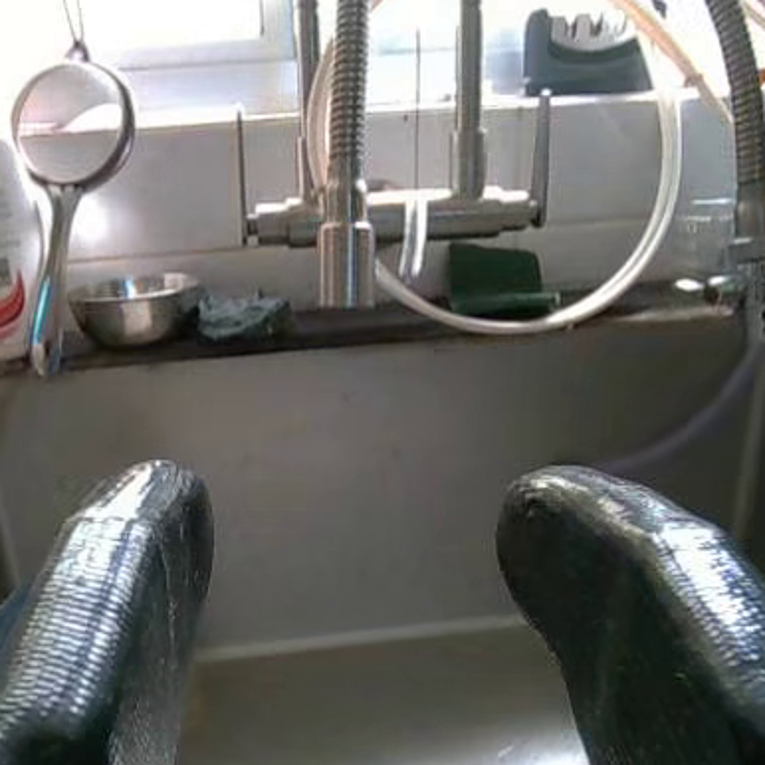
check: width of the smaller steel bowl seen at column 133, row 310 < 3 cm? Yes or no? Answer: No.
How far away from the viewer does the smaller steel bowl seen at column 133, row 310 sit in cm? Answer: 47.5
